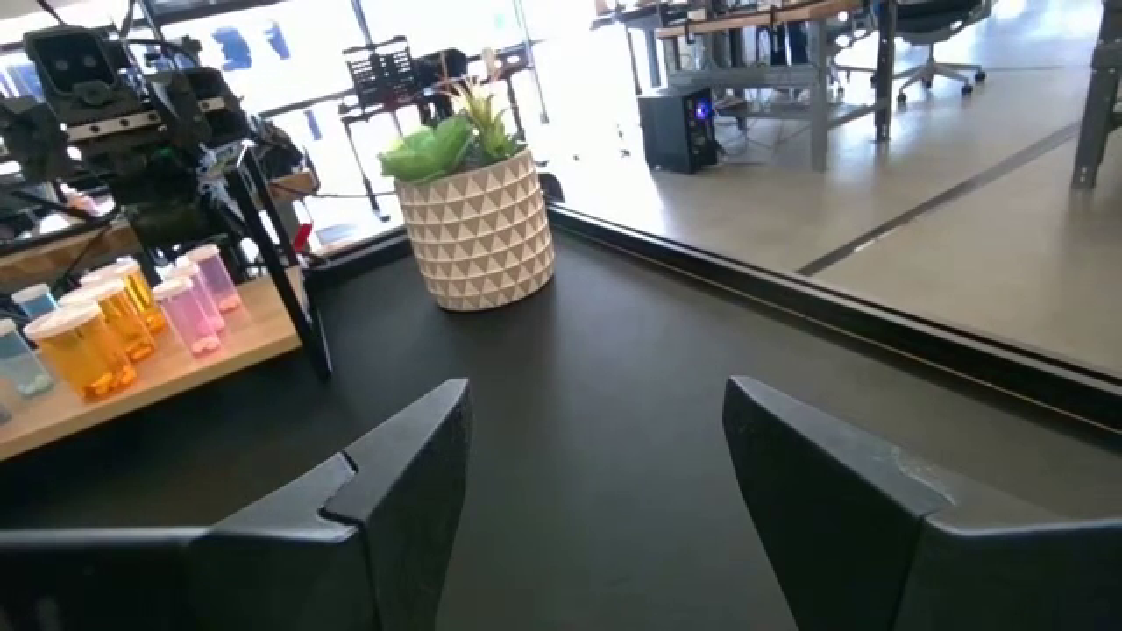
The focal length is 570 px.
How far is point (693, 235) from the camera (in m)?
2.601
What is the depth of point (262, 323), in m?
0.491
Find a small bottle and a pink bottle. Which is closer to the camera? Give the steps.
Small bottle: at (204, 255), depth ≈ 49.9 cm
Pink bottle: at (172, 291), depth ≈ 43.8 cm
Comparison: 43.8 < 49.9
Closer to the camera: pink bottle
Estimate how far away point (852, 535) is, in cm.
6.8
